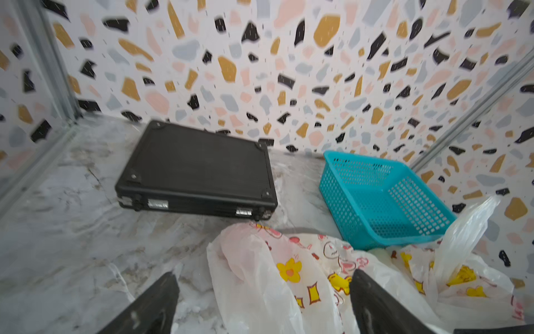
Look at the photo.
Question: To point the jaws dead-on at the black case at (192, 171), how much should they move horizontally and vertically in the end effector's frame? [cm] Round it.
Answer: Left 14 cm / down 7 cm.

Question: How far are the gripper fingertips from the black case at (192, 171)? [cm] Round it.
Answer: 31 cm.

